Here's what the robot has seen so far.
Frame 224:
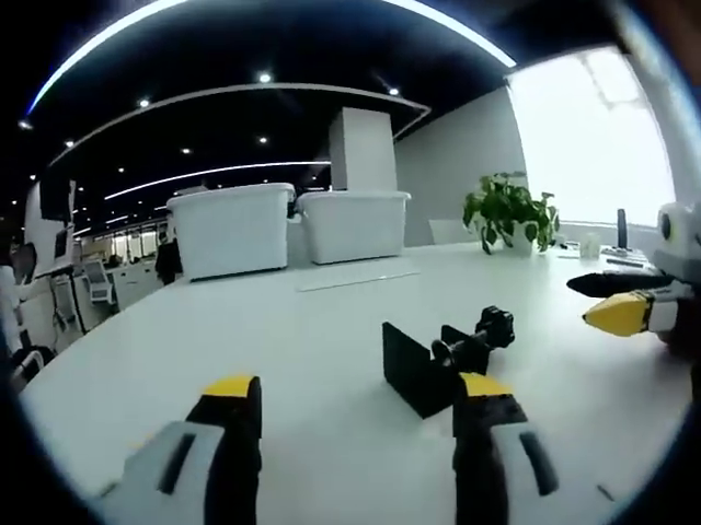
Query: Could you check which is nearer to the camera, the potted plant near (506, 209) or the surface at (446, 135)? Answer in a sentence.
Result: The potted plant near (506, 209) is closest.
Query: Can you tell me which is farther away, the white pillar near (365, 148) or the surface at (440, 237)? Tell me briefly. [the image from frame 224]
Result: The white pillar near (365, 148).
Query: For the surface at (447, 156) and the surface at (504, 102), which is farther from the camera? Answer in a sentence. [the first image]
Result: That would be the surface at (447, 156).
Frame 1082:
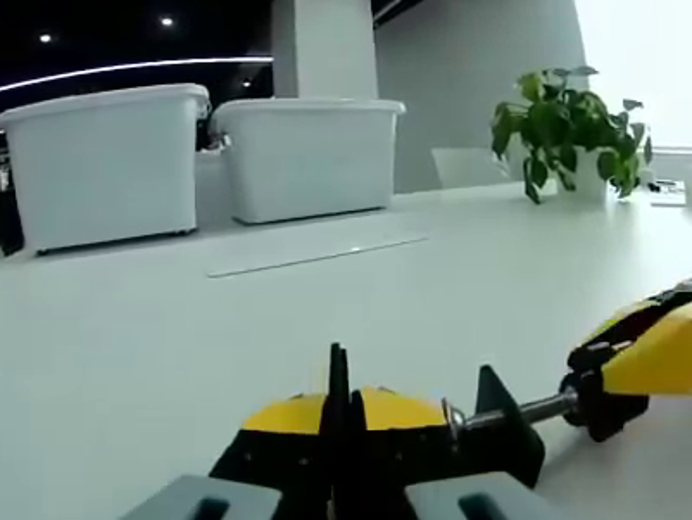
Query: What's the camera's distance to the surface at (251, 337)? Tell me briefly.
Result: Close to 0.23 metres.
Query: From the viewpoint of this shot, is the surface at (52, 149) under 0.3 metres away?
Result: No.
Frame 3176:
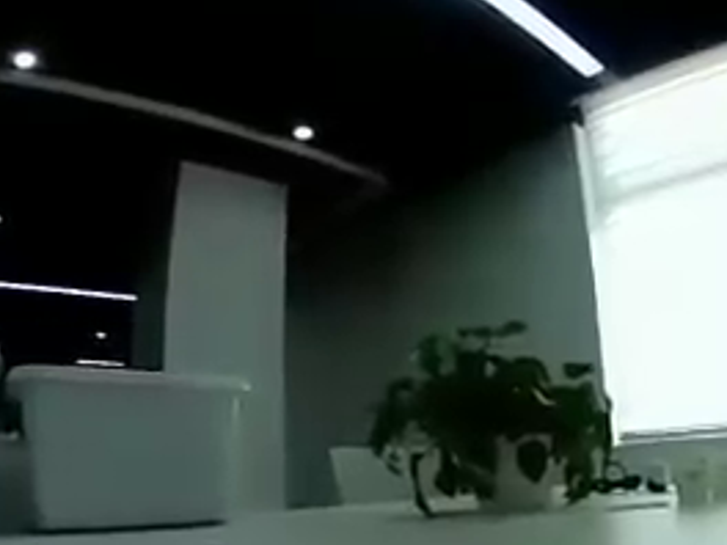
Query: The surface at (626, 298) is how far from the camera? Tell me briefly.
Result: Roughly 2.47 metres from the viewpoint.
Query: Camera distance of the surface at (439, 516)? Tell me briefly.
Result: 0.84 metres or so.
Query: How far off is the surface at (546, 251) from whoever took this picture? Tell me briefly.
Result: About 2.86 metres.
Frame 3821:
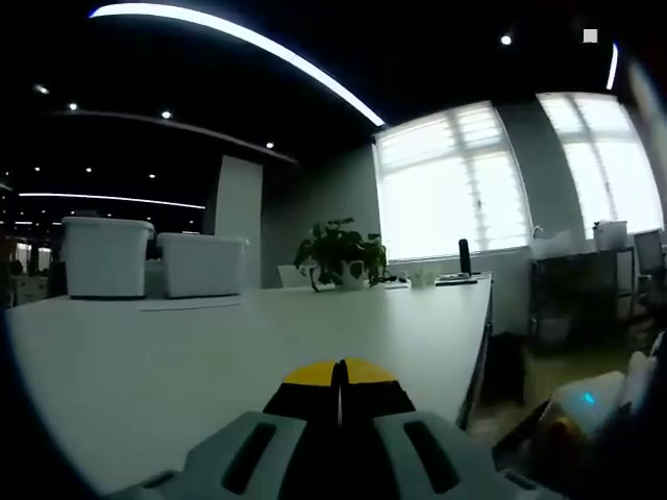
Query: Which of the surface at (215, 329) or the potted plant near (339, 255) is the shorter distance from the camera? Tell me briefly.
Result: The surface at (215, 329), I think.
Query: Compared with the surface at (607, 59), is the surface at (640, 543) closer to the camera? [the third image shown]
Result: Yes.
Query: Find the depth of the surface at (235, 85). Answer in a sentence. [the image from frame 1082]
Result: The camera is 4.95 metres from the surface at (235, 85).
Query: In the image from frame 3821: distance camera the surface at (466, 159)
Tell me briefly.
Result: Roughly 1.96 metres from the viewpoint.
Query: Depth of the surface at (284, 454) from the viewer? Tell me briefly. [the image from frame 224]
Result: About 0.09 metres.
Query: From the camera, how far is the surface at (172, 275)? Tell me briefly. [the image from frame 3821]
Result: Roughly 0.64 metres from the viewpoint.
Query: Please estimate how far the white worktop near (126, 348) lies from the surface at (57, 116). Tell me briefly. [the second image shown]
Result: Close to 0.52 metres.
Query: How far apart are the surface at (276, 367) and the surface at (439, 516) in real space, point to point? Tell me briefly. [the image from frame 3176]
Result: ~2.60 metres
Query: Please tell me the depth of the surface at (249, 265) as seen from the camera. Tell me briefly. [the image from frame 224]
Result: Roughly 0.68 metres from the viewpoint.
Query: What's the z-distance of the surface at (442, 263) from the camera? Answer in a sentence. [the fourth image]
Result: It's roughly 2.04 metres from the lens.
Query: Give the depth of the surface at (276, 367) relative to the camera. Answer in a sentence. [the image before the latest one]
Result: It's 3.36 metres away.
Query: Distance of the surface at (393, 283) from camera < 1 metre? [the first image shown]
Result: Yes.
